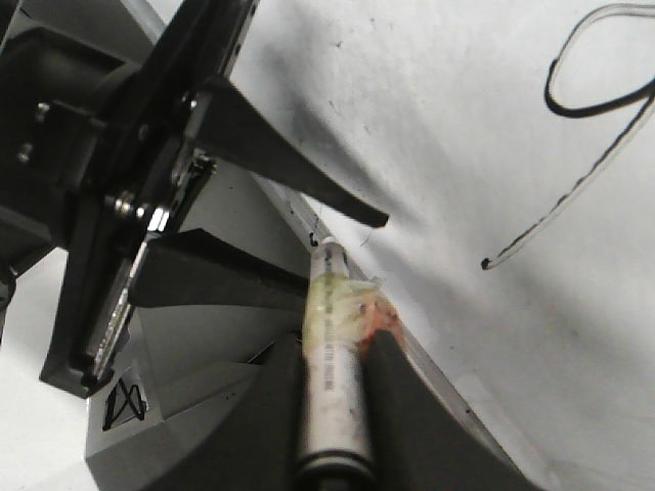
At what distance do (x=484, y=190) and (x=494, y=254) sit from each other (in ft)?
0.085

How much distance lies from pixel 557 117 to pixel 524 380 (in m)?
0.107

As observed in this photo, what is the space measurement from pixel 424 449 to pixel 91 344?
0.148 metres

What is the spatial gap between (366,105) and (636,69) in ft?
0.360

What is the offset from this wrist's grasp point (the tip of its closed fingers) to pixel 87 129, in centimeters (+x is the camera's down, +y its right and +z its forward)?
(-6.2, -7.1, 2.7)

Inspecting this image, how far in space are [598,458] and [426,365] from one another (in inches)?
3.08

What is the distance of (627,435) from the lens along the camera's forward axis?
182mm

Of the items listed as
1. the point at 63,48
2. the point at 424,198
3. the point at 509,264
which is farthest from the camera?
the point at 424,198

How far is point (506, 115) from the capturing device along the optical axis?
18.0cm

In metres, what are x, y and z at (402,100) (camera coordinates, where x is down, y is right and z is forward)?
(-0.057, 0.030, 0.212)

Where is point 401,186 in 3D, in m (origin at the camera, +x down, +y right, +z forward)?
(-0.022, 0.032, 0.226)

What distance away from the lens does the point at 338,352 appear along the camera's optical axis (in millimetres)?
100

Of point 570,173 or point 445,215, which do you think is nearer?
point 570,173

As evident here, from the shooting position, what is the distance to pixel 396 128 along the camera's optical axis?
0.219 metres

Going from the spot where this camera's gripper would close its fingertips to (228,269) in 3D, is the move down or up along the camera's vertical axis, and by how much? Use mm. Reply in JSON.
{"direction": "up", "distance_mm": 20}

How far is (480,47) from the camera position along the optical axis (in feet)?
0.589

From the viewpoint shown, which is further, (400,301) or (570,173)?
(400,301)

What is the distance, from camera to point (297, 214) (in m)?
0.288

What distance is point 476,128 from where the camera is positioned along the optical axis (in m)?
0.190

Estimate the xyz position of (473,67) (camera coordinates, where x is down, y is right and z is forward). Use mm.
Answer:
(-61, 52, 184)

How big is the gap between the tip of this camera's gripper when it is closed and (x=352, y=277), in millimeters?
144

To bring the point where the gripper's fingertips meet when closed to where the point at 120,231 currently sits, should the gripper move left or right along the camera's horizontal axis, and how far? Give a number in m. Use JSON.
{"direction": "left", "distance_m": 0.072}

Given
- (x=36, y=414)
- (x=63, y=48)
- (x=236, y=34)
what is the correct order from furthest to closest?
(x=36, y=414), (x=236, y=34), (x=63, y=48)

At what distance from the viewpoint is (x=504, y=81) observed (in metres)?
0.177

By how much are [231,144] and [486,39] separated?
96 mm

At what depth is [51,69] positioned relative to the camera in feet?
0.491
